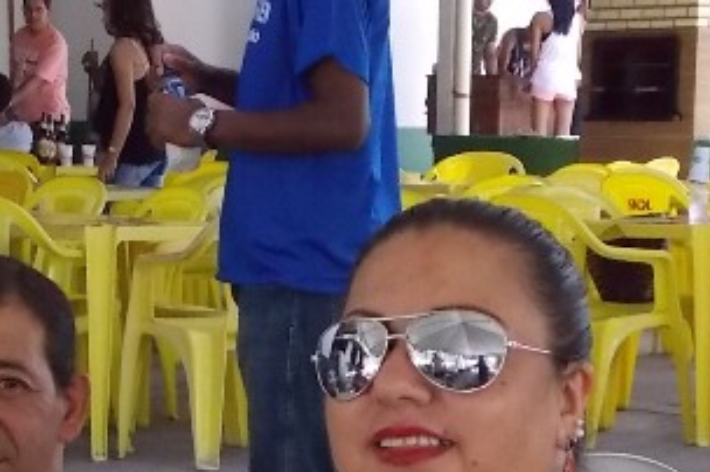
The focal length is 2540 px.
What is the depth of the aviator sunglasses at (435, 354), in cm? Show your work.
Endpoints: (314, 364), (551, 352)
Actual span ≈ 15.2 cm
Apparent span = √((551 - 314)² + (364 - 352)²) = 237 px
Distance from the camera = focal length × actual span / apparent span = 2540 × 15.2 / 237 = 162.9 cm
